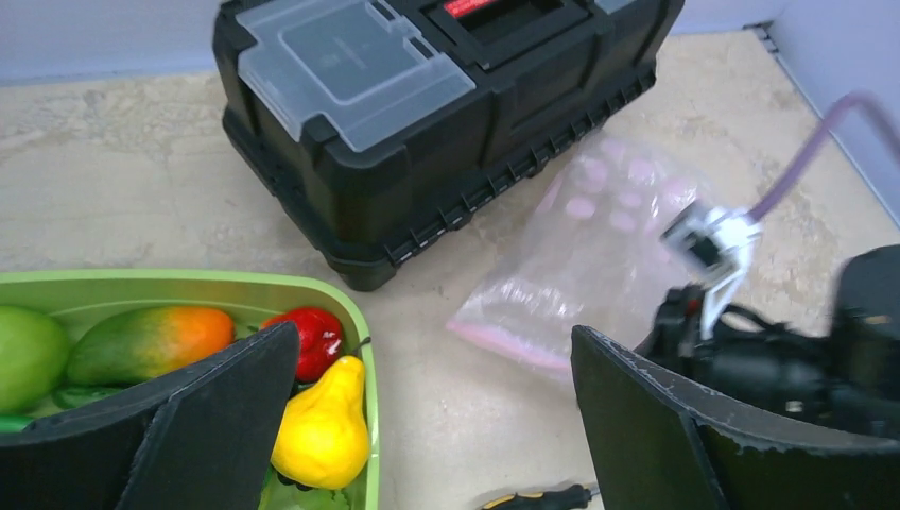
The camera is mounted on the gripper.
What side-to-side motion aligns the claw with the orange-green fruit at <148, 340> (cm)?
left: 23.5
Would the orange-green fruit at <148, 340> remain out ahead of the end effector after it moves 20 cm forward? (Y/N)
N
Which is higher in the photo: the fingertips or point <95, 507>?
the fingertips
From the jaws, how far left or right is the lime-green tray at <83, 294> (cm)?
left: 29.3
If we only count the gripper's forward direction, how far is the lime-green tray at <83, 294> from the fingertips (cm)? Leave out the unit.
14.0
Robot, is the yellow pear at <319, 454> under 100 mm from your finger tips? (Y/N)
N
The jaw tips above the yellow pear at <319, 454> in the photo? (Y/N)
Y
